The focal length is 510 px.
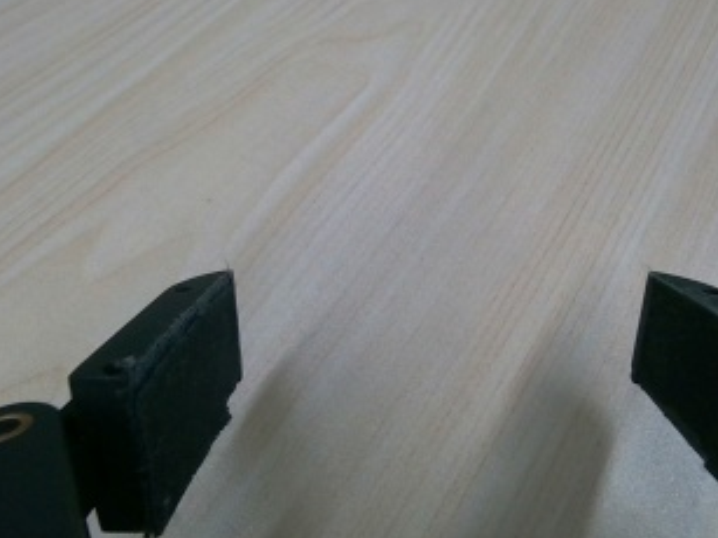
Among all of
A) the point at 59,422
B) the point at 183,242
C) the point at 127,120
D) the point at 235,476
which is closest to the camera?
the point at 59,422

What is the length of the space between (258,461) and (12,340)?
0.215ft

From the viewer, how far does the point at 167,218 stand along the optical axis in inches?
5.34

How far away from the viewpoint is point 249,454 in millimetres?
107

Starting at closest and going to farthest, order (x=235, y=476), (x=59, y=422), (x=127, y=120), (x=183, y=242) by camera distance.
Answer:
(x=59, y=422) → (x=235, y=476) → (x=183, y=242) → (x=127, y=120)

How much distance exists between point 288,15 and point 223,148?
6.0 centimetres

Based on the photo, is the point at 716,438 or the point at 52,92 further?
the point at 52,92

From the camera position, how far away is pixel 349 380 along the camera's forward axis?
113 millimetres

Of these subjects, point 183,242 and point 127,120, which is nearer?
point 183,242

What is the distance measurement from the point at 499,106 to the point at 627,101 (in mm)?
40

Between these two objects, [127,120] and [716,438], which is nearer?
[716,438]

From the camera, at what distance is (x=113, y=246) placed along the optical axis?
13.2cm

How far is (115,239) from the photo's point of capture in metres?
0.133

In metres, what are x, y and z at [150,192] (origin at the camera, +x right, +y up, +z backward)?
(-0.056, 0.021, -0.140)

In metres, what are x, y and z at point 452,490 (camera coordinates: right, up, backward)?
(0.019, -0.045, -0.102)

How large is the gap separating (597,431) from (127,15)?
19.1 centimetres

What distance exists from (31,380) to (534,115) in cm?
14.7

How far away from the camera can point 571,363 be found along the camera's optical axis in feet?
0.368

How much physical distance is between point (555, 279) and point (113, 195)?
0.387ft

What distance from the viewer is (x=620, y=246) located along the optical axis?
125mm

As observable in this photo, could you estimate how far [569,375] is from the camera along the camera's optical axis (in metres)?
0.111

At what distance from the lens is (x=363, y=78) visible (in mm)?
156

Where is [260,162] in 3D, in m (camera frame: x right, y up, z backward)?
(-0.027, 0.030, -0.143)
